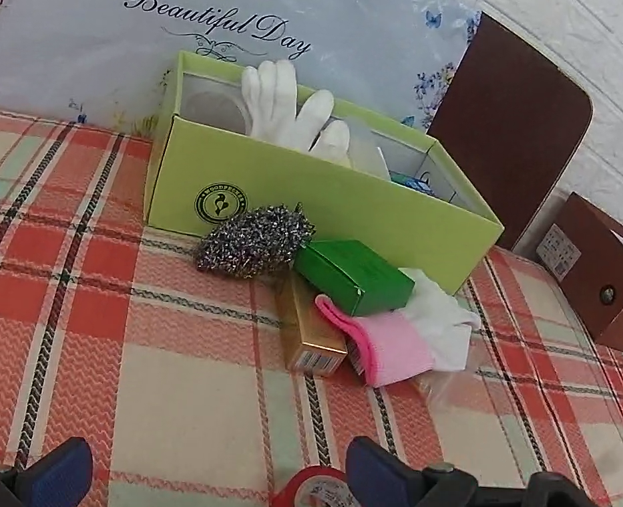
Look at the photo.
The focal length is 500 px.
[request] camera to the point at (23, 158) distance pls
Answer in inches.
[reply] roughly 13.5 in
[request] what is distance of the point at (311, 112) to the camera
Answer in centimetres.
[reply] roughly 44.8 cm
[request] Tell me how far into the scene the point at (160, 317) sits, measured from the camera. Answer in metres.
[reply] roughly 0.281 m
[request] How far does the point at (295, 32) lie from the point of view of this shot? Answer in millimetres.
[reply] roughly 436 mm
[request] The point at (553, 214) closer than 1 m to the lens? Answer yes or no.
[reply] yes
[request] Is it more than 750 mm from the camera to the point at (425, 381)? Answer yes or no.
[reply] no
